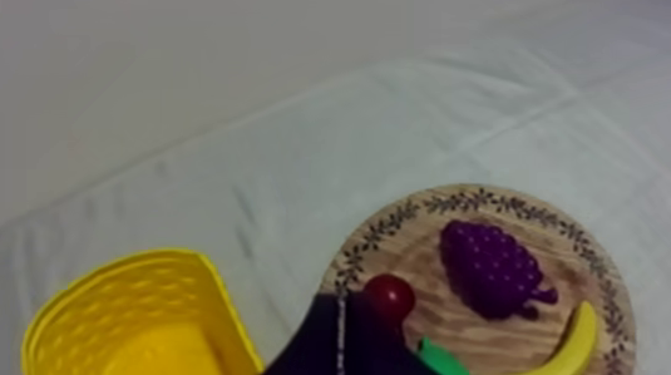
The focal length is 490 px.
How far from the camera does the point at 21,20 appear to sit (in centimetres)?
42.1

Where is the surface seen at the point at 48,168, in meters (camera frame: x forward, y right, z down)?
(0.544, -0.368, -0.028)

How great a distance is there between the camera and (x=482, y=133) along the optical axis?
60.9 centimetres

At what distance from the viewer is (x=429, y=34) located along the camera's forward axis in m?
0.720

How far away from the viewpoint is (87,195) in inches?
22.62

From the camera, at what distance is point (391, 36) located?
69.3cm

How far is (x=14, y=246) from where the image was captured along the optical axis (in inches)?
20.75

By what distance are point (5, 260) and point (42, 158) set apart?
14.2 centimetres

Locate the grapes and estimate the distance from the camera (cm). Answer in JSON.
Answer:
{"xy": [492, 269], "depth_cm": 43.0}

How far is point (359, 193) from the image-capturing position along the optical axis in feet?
1.822

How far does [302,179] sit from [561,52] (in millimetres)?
493

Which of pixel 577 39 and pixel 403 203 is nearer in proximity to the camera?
pixel 403 203

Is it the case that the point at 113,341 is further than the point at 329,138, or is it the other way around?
the point at 329,138

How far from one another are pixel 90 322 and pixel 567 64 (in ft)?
2.460

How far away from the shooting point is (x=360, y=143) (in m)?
0.606

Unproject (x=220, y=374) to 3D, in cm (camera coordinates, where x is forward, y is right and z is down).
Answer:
(42.9, -11.0, 17.7)

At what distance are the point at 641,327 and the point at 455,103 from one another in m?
0.379
